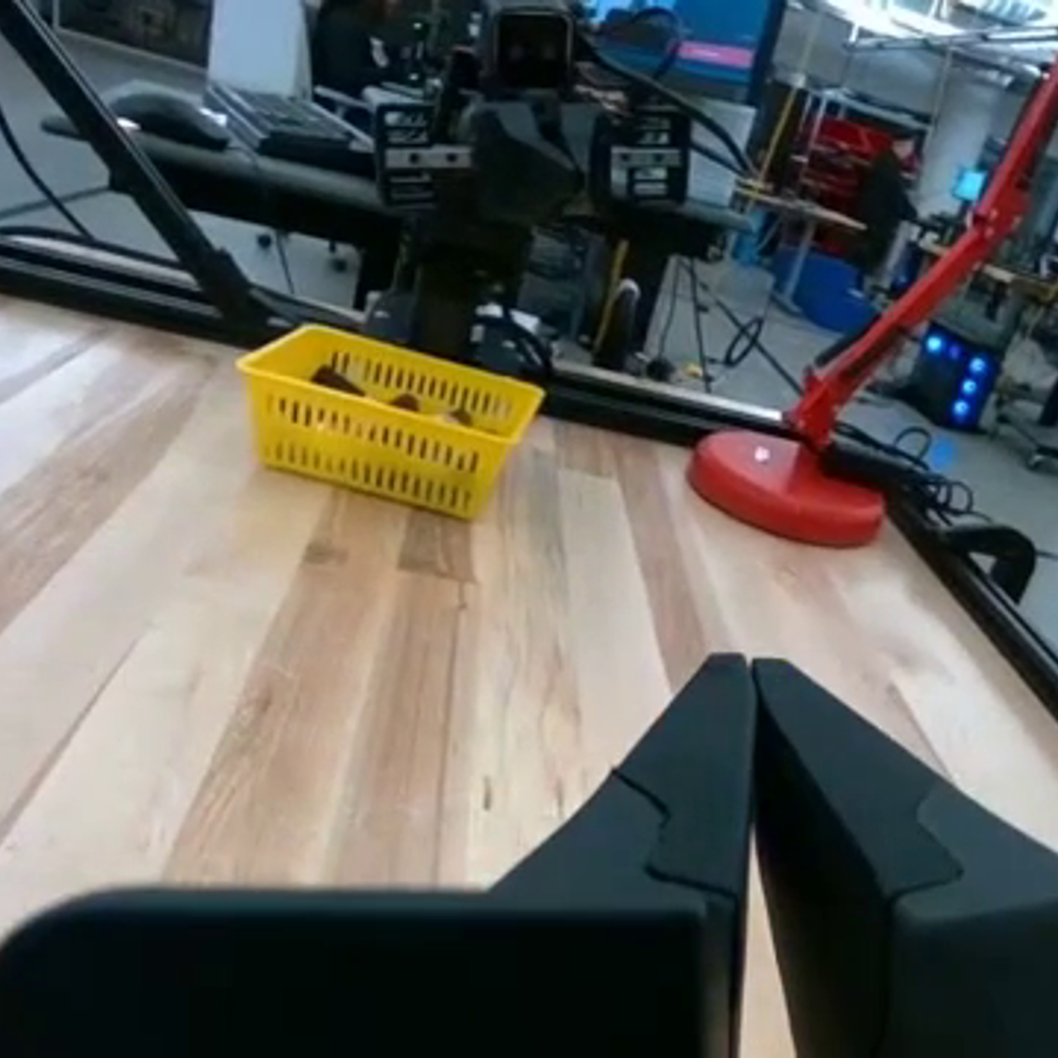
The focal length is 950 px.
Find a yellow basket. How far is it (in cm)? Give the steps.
Location: (342, 439)
Endpoints: (249, 382), (507, 454)
Size in pixels = √((507 - 249)² + (454 - 382)²) = 268 px
Real size ≈ 14.3 cm
Depth = focal length × real size / size in pixels = 950 × 14.3 / 268 = 50.7 cm
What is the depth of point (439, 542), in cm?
50.7
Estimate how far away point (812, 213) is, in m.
4.689
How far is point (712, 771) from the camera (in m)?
0.075
